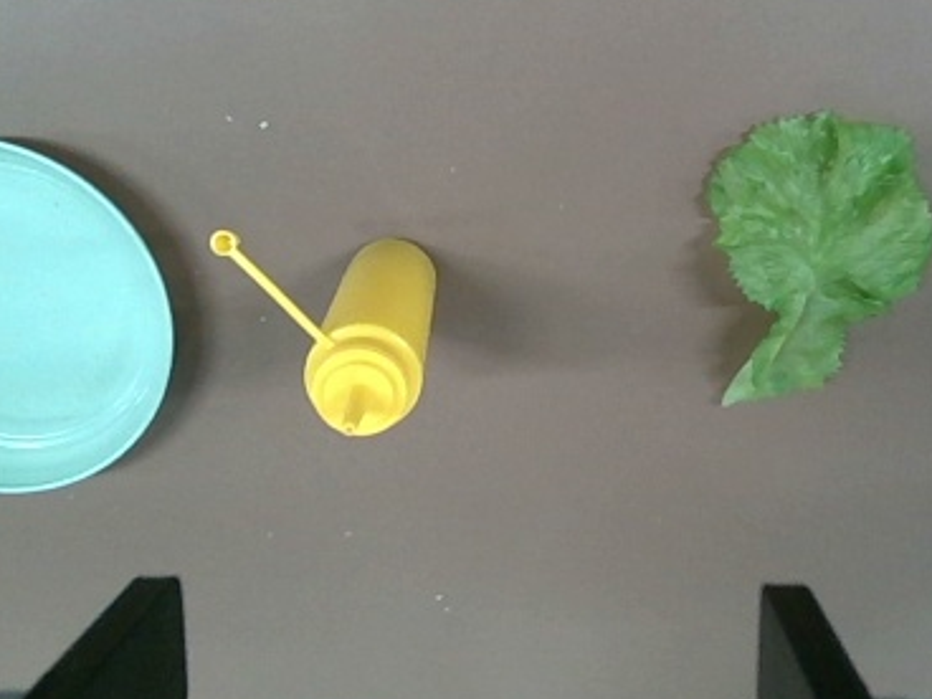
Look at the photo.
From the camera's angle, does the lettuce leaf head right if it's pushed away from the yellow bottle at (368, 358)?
Yes.
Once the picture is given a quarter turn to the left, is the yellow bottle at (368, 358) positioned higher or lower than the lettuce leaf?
Lower.
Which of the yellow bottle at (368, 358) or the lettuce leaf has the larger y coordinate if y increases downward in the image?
The yellow bottle.
